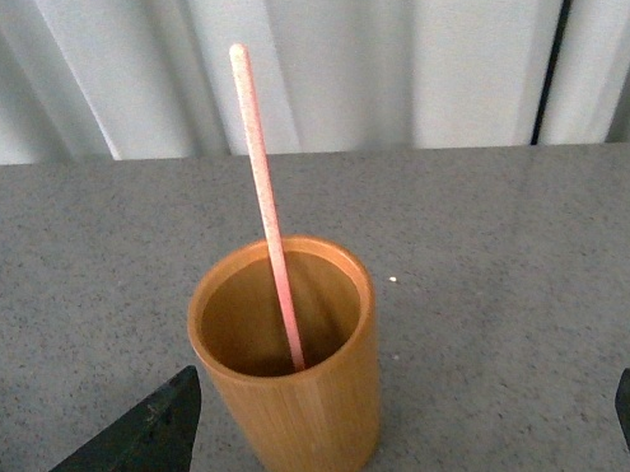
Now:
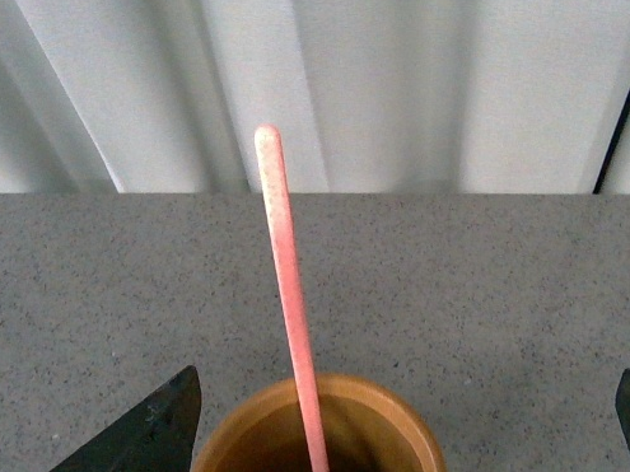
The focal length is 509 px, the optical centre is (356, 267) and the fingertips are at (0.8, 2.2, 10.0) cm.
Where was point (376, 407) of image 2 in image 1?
[326, 258]
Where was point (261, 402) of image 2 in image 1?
[241, 256]
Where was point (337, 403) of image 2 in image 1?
[299, 261]
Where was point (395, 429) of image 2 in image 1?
[343, 274]
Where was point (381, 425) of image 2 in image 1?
[331, 275]
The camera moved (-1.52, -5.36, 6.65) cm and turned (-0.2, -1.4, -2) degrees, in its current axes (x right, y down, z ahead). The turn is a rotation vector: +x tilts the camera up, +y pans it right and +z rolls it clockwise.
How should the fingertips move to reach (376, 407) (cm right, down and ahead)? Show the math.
Same point in image 1: (326, 258)
Lens distortion: small
With the camera's turn undone = (326, 258) rotated by (0.2, 1.4, 2) degrees = (339, 255)
Shift in y = 255 - 407 = -152 px
Pixels from centre = 255 - 267 = -12 px
Depth = (focal length * move down - pixels from centre * move ahead) / shift = (509 * (-5.36) - (-12) * 6.65) / (-152) = (-2728.24 - (-79.8)) / (-152) = -2648.44 / (-152) = 17.4 cm
Right of the camera = (x - centre x) * depth / focal length = (376 - 356) * 17.4 / 509 = 0.7 cm
Down from the camera = (y - centre y) * depth / focal length = (407 - 267) * 17.4 / 509 = 4.8 cm
From the fingertips = (right, down, depth) - fingertips = (0.7, 4.8, 17.4) - (0.8, 2.2, 10.0) = (-0.1, 2.6, 7.4) cm
Between the fingers? no
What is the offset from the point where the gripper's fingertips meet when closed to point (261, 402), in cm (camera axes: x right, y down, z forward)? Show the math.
Same point in image 1: (241, 256)
Lens distortion: small
With the camera's turn undone = (241, 256) rotated by (0.2, 1.4, 2) degrees = (254, 251)
Shift in y = 251 - 402 = -151 px
Pixels from centre = 251 - 267 = -16 px
Depth = (focal length * move down - pixels from centre * move ahead) / shift = (509 * (-5.36) - (-16) * 6.65) / (-151) = (-2728.24 - (-106.4)) / (-151) = -2621.84 / (-151) = 17.4 cm
Right of the camera = (x - centre x) * depth / focal length = (261 - 356) * 17.4 / 509 = -3.2 cm
Down from the camera = (y - centre y) * depth / focal length = (402 - 267) * 17.4 / 509 = 4.6 cm
From the fingertips = (right, down, depth) - fingertips = (-3.2, 4.6, 17.4) - (0.8, 2.2, 10.0) = (-4.0, 2.4, 7.4) cm
Between the fingers? no
